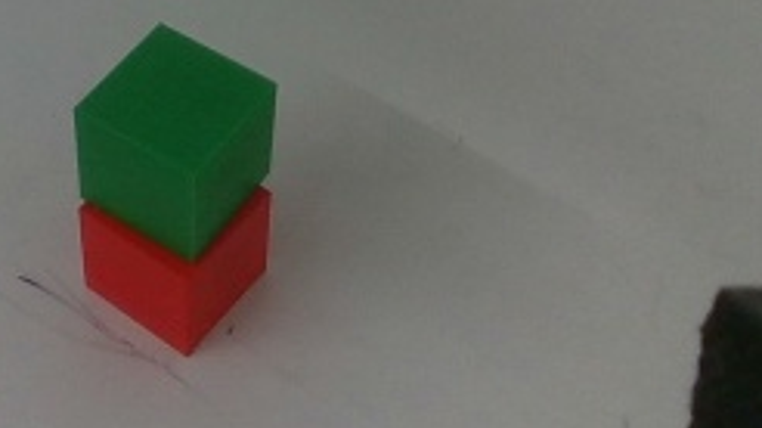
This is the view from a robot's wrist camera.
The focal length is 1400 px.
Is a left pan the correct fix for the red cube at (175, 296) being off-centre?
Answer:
yes
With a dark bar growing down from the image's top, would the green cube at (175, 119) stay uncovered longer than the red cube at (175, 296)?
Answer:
no
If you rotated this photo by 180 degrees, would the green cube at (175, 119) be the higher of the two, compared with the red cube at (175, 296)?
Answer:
no
